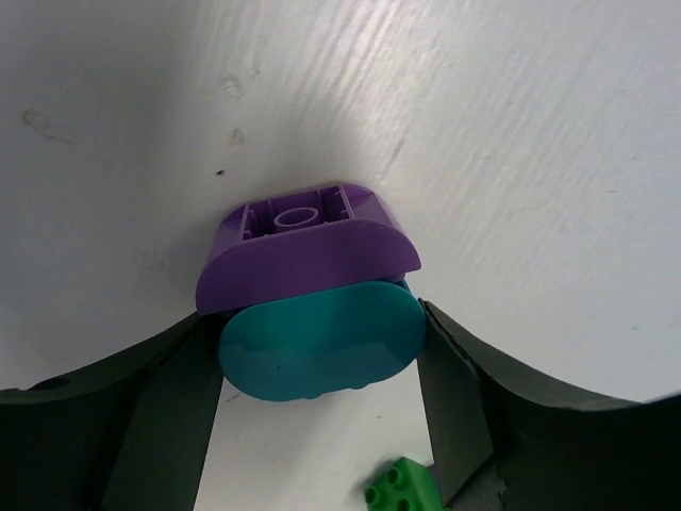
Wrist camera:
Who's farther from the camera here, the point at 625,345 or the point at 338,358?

The point at 625,345.

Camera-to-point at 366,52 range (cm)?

12.4 centimetres.

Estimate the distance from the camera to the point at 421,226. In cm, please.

15.4 centimetres.

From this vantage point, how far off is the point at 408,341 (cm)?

12.7 centimetres.

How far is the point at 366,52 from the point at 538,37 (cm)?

5.7 centimetres.

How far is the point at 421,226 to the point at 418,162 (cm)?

2.4 centimetres.

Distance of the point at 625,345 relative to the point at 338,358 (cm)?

16.6 centimetres.

